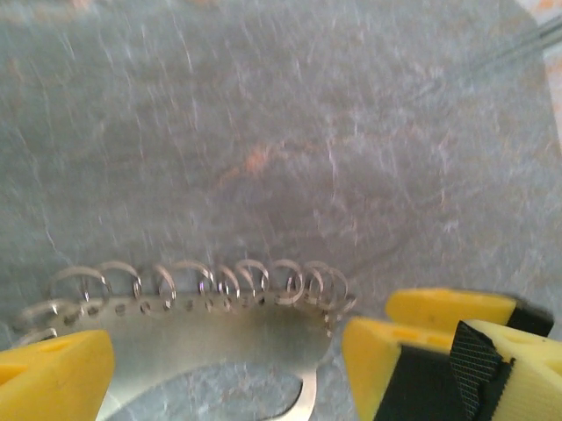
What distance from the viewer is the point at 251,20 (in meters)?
0.216

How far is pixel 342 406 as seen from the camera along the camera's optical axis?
0.205 m

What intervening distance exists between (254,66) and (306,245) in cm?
11.4

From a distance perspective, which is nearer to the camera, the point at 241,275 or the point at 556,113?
the point at 241,275

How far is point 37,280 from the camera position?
0.132 meters

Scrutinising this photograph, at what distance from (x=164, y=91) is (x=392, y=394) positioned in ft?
0.550

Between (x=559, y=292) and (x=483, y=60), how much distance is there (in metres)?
0.305

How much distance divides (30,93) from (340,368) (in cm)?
21.3

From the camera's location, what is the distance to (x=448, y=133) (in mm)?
335

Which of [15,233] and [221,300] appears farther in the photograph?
[221,300]

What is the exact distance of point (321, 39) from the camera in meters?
0.252

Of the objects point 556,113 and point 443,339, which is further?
point 556,113

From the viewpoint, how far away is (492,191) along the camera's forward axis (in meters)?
0.370

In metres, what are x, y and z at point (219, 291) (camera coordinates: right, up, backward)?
(-0.029, -0.040, -0.172)

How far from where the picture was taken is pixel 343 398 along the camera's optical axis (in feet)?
0.678

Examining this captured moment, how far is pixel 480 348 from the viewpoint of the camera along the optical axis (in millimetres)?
81

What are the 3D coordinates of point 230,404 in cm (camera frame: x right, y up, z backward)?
(-2.2, -9.4, -16.7)
